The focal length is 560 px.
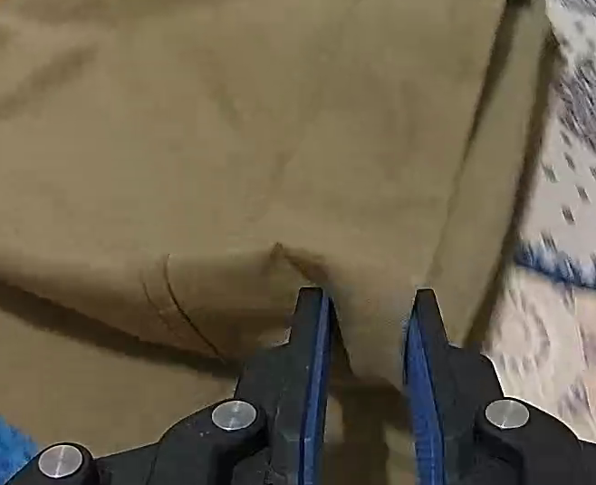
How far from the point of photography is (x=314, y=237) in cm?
16.0

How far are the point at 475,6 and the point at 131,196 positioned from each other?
0.542ft

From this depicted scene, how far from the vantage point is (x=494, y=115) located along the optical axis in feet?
0.663

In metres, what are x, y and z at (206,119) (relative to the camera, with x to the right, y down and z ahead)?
(-0.036, -0.046, 0.208)

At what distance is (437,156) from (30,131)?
0.547 ft

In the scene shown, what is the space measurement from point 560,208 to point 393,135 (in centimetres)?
8.8

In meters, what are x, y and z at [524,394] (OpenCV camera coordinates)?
(0.072, 0.051, 0.166)

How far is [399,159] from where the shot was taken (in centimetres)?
18.3

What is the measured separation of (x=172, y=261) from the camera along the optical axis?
0.157 m

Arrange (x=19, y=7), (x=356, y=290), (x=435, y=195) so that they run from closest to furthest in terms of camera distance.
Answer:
(x=356, y=290) → (x=435, y=195) → (x=19, y=7)

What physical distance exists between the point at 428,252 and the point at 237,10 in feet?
0.483

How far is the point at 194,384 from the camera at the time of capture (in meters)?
0.148

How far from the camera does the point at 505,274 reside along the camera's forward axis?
0.626ft

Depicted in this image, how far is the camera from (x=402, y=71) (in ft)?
0.665

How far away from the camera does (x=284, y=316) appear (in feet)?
0.479

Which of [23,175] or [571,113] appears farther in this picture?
[571,113]

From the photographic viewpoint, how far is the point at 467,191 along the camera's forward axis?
18.2 centimetres

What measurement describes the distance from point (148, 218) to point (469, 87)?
125 mm

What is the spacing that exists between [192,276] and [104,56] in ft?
0.466

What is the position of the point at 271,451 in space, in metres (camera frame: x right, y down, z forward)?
(-0.004, 0.030, 0.076)

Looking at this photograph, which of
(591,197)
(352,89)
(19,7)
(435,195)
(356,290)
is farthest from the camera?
(19,7)

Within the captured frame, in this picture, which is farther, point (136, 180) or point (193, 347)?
point (136, 180)

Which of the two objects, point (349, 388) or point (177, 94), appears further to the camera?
point (177, 94)
